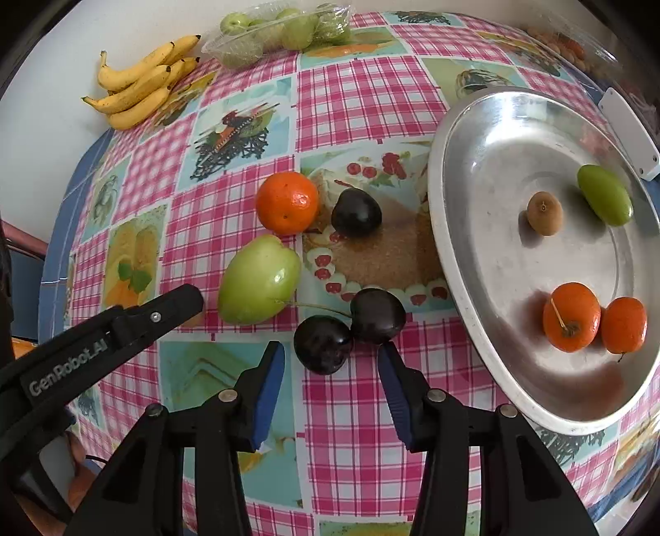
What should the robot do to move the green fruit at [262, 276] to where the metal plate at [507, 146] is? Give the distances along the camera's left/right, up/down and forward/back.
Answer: Right 16.2 centimetres, up 9.7 centimetres, forward 1.0 centimetres.
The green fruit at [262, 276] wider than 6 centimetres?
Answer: Nope.
